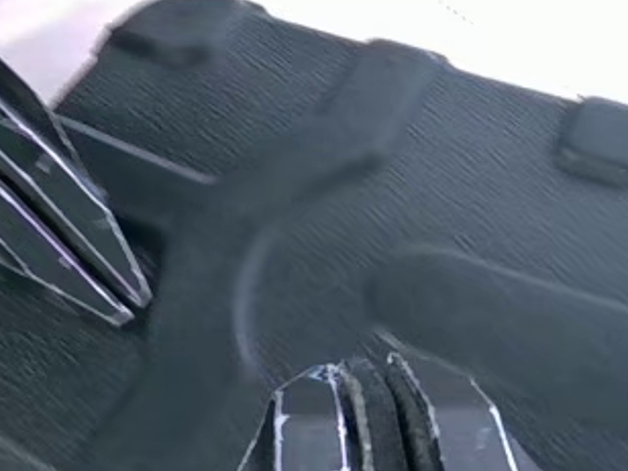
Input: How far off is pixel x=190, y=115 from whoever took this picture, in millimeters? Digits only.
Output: 162
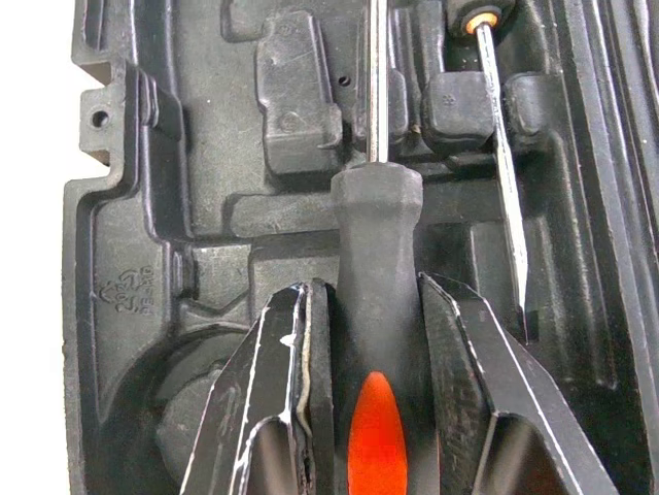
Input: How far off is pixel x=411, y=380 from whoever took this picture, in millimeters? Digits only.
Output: 77
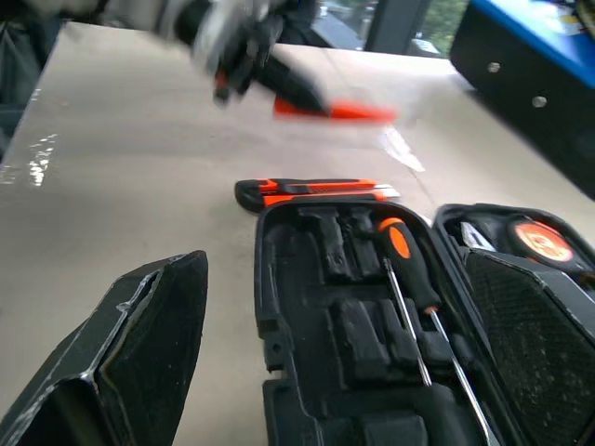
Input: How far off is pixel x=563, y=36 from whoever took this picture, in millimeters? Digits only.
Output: 424
